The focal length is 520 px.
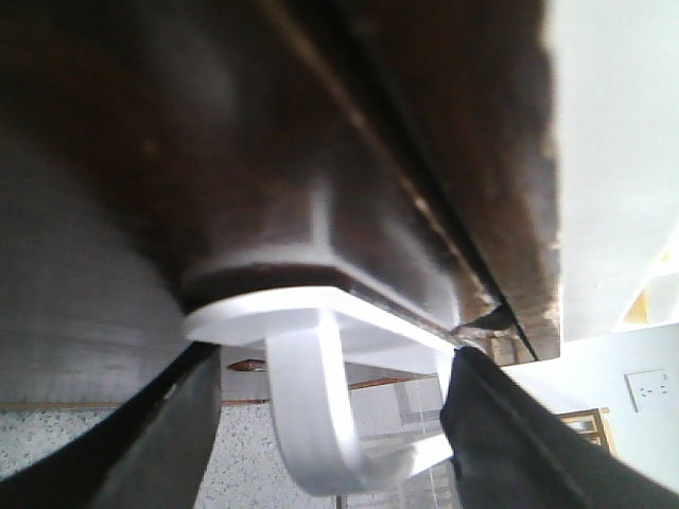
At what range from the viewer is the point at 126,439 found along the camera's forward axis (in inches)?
2.92

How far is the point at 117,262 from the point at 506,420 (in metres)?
0.07

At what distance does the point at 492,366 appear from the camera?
103 mm

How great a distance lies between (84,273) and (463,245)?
0.06 metres

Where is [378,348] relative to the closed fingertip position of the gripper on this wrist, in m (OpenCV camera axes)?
(0.010, -0.003, 0.018)

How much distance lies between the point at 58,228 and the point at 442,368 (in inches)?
6.83

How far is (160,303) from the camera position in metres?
0.09

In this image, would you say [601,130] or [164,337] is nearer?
[601,130]

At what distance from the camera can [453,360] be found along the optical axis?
0.365 feet

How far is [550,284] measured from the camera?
122 mm

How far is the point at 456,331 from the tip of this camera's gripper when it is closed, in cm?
6.5

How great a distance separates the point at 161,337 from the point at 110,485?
2.28 inches

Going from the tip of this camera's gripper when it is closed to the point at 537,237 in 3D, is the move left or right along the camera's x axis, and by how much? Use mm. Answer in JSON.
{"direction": "right", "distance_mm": 34}

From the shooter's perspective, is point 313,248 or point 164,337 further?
point 164,337

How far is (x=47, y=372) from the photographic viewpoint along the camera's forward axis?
144 mm

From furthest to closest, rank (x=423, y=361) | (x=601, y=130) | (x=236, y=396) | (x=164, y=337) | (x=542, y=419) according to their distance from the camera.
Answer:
(x=236, y=396)
(x=423, y=361)
(x=164, y=337)
(x=542, y=419)
(x=601, y=130)

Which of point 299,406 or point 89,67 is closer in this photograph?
point 89,67

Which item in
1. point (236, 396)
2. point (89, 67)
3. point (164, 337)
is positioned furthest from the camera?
point (236, 396)

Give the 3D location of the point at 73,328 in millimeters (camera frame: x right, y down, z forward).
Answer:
(-52, 18, 103)

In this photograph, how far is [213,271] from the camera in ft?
0.26

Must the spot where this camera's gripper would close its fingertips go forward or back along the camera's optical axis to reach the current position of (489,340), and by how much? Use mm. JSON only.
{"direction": "forward", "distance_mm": 90}

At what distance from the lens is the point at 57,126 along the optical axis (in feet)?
0.14

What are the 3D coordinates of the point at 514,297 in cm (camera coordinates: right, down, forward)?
(4.3, 1.6, 12.8)

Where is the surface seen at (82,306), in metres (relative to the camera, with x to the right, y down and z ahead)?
(-0.044, 0.013, 0.090)

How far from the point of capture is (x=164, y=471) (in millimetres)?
78

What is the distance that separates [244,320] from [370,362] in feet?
0.27

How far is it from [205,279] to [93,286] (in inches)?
0.65
